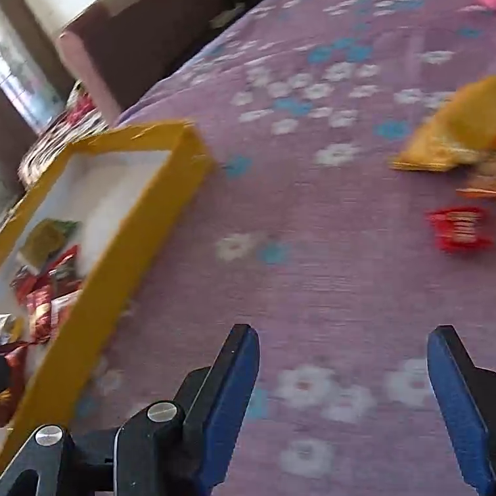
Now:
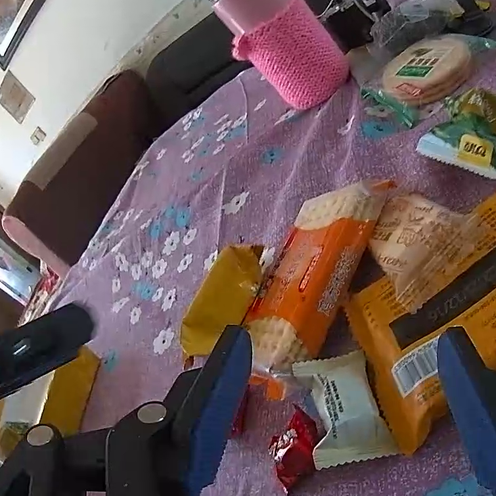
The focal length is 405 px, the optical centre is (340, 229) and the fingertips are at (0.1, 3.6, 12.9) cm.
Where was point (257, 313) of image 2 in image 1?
out of view
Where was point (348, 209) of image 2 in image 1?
out of view
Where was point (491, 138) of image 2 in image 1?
out of view
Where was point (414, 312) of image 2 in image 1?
out of view
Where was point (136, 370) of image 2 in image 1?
[289, 179]
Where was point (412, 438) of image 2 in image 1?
out of view
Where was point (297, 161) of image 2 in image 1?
out of view
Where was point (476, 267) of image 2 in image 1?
out of view
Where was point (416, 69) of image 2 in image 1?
out of view
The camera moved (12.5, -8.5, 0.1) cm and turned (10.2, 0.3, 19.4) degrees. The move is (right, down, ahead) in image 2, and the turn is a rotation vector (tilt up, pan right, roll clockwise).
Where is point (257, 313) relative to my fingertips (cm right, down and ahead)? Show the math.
Match in image 1: out of view, so can't triangulate
Depth: about 21.1 cm
Right of the camera = (x - centre x) * depth / focal length = (257 - 340) * 21.1 / 405 = -4.3 cm
Down from the camera = (y - centre y) * depth / focal length = (313 - 229) * 21.1 / 405 = 4.4 cm
Offset = (right, down, depth) - fingertips = (-4.3, 4.4, 21.1) - (0.1, 3.6, 12.9) = (-4.4, 0.8, 8.2) cm
Between the fingers? no
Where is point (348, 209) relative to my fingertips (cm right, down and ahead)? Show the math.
Match in image 1: out of view, so can't triangulate
Depth: about 20.8 cm
Right of the camera = (x - centre x) * depth / focal length = (348 - 340) * 20.8 / 405 = 0.4 cm
Down from the camera = (y - centre y) * depth / focal length = (209 - 229) * 20.8 / 405 = -1.0 cm
Offset = (right, down, depth) - fingertips = (0.4, -1.0, 20.8) - (0.1, 3.6, 12.9) = (0.3, -4.6, 7.9) cm
Between the fingers? no
